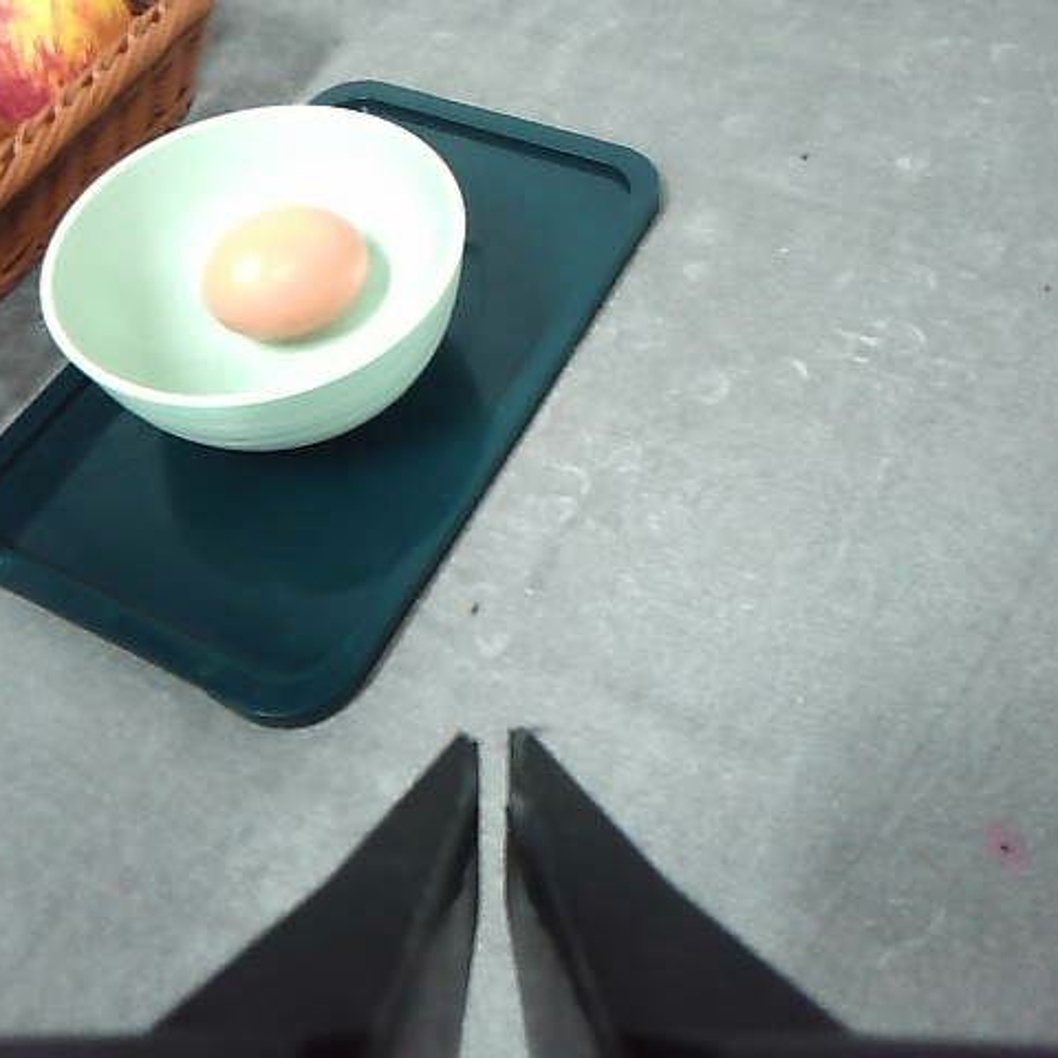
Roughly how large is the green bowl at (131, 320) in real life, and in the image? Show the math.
Actual span ≈ 12.7 cm
Edge pixels: (40, 277), (457, 277)
Apparent span = 457 − 40 = 417 px
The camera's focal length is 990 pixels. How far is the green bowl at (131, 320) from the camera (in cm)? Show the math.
Depth = focal length × actual span / apparent span = 990 × 12.7 / 417 = 30.2 cm
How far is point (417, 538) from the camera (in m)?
0.320
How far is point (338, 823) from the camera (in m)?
0.278
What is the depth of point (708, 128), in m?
0.419
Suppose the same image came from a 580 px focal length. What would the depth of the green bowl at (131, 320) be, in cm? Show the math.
Depth = focal length × actual span / apparent span = 580 × 12.7 / 417 = 17.7 cm
